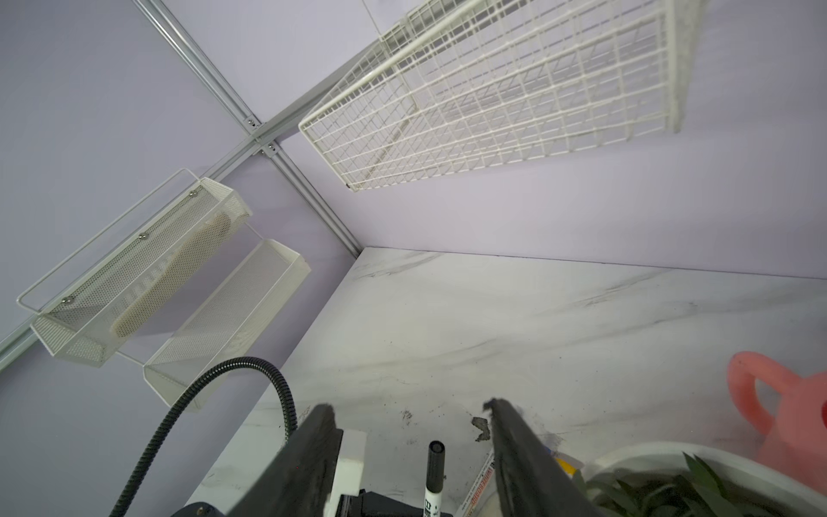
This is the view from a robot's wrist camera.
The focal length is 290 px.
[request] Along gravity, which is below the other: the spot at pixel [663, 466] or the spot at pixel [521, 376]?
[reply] The spot at pixel [521, 376] is lower.
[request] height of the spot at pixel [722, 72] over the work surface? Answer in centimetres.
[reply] It's 23.2 cm up.
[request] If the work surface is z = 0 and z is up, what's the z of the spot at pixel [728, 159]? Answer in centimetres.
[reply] Its height is 15.1 cm.
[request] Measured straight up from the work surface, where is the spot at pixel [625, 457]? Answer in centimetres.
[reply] It's 14.3 cm up.
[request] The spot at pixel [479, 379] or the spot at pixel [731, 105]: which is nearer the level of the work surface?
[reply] It's the spot at pixel [479, 379].
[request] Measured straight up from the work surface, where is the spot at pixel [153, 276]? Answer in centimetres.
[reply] Its height is 33.7 cm.
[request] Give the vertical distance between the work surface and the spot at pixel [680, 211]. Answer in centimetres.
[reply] Its height is 9.2 cm.
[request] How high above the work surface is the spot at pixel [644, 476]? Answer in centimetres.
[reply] Its height is 13.2 cm.
